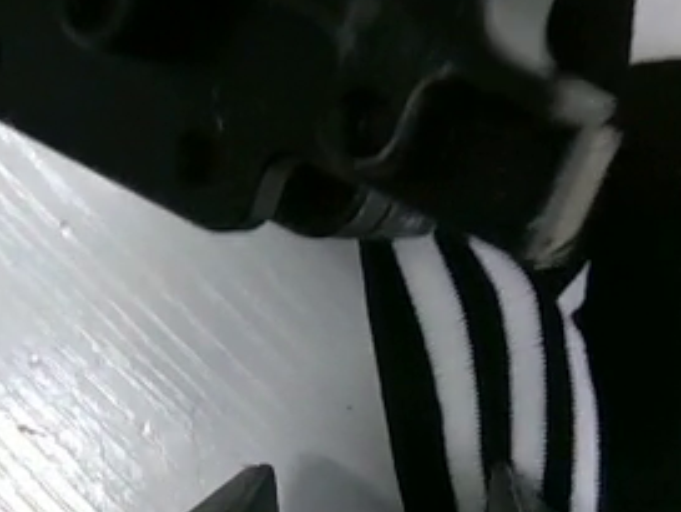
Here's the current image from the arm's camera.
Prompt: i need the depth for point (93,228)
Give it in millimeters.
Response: 169 millimetres

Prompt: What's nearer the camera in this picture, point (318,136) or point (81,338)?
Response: point (318,136)

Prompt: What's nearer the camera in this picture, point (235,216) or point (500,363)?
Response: point (235,216)

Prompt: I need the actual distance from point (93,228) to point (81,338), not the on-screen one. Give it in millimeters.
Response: 18 millimetres

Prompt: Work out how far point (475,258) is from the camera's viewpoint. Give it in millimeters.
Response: 155 millimetres

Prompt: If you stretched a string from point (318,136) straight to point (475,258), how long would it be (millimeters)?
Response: 98 millimetres

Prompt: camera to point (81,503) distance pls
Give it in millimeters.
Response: 162 millimetres

